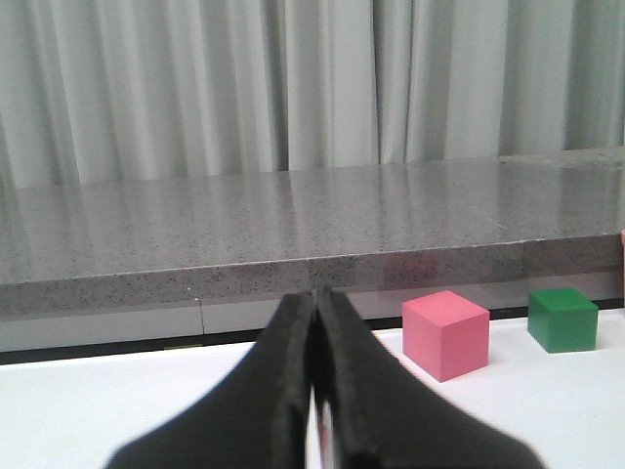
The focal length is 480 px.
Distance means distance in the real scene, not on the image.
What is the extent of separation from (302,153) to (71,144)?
54.2 cm

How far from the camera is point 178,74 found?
1.12m

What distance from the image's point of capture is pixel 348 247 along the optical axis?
0.56 m

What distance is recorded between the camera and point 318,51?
1.11 metres

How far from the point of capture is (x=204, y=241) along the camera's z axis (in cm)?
62.0

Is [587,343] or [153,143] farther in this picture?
[153,143]

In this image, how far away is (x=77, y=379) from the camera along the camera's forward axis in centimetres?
50.2

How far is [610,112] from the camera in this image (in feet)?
3.85

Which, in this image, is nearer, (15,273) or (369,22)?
(15,273)

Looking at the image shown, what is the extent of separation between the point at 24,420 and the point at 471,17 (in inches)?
43.55

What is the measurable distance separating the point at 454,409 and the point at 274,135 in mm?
1104

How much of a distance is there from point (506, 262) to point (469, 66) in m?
0.73

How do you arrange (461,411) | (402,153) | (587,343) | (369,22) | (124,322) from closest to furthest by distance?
(461,411) < (587,343) < (124,322) < (369,22) < (402,153)

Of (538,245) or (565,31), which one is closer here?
(538,245)

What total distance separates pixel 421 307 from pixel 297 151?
28.42 inches

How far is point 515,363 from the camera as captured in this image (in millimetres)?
479

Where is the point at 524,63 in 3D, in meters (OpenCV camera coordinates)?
(0.510, -0.361, 1.164)

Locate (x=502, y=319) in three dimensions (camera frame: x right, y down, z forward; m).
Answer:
(0.221, 0.125, 0.562)

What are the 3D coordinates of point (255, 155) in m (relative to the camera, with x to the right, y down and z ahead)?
(-0.141, -0.139, 1.165)

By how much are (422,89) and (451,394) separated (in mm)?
827

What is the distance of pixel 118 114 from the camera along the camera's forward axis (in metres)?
1.13

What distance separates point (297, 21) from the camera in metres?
1.07

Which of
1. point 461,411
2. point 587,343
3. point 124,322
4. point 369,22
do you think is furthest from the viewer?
point 369,22
